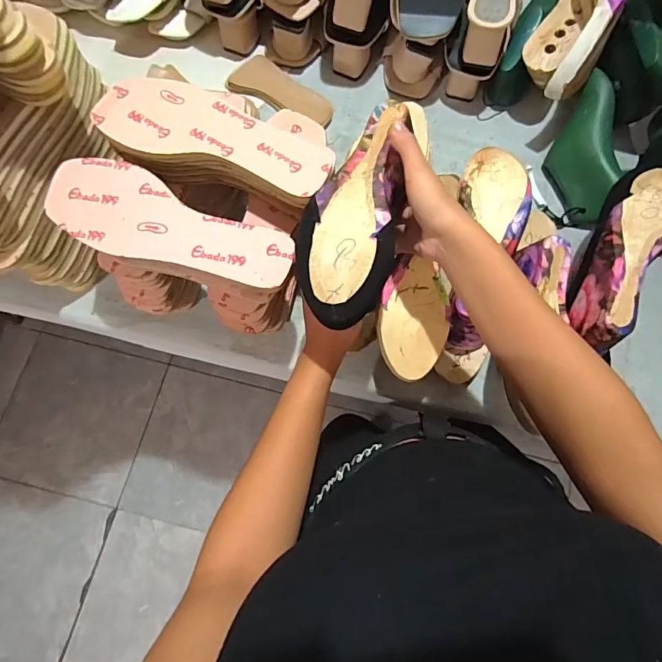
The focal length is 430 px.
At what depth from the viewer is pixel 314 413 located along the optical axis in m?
0.412

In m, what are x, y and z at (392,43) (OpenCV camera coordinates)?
(0.094, -0.437, 0.617)

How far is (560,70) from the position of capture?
485 millimetres

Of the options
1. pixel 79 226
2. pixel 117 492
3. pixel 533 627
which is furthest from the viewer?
pixel 117 492

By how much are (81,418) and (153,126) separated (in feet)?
3.851

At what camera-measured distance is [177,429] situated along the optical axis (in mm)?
1320

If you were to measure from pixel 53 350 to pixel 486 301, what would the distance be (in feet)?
4.764

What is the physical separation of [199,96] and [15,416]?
133.2 centimetres

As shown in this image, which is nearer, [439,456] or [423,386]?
[439,456]

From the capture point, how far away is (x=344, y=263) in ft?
1.117

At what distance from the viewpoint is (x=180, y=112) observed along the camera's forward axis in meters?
0.430

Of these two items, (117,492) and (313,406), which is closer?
(313,406)

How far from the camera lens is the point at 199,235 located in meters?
0.401

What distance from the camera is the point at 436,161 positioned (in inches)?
24.03

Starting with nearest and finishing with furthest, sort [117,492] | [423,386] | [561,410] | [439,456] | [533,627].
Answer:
[533,627]
[561,410]
[439,456]
[423,386]
[117,492]

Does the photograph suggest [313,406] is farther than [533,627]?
Yes

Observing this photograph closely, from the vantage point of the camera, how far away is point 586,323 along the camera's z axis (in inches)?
18.10

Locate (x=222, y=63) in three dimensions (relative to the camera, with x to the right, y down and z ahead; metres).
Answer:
(-0.166, -0.416, 0.657)

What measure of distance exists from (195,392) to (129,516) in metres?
0.367

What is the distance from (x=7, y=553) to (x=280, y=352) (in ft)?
4.102

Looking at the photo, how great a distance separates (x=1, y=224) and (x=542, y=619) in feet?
1.769

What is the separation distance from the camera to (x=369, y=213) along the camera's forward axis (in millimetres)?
348

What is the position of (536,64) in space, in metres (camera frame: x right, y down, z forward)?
(0.273, -0.353, 0.523)
